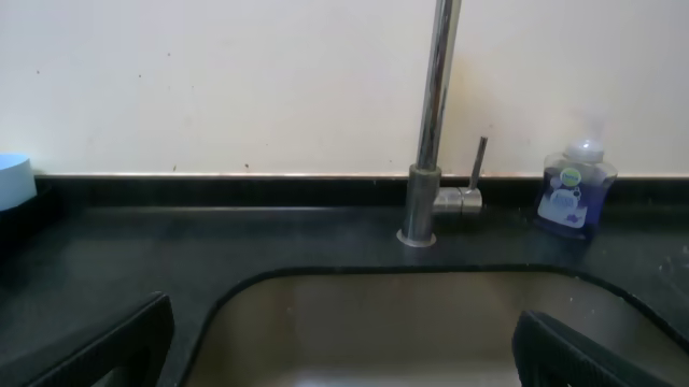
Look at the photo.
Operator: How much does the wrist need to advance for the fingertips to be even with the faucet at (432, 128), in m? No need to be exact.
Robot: That'd be 0.30 meters.
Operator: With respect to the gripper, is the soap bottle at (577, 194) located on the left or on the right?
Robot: Easy: right.
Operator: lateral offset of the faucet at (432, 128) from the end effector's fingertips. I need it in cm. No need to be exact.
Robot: Roughly 9 centimeters to the right for the faucet at (432, 128).
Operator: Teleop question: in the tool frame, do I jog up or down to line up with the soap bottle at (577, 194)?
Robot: For pointing at the soap bottle at (577, 194), the required vertical shift in the gripper's own frame is down.
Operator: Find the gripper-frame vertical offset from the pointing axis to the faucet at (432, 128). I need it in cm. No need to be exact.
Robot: The TCP, moving up or down in the gripper's own frame to center on the faucet at (432, 128), needs to go 4 centimeters down.
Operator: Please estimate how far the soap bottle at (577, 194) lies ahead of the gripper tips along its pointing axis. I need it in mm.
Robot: Approximately 317 millimeters.
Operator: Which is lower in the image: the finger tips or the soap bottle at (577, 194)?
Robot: The finger tips are lower in the image.
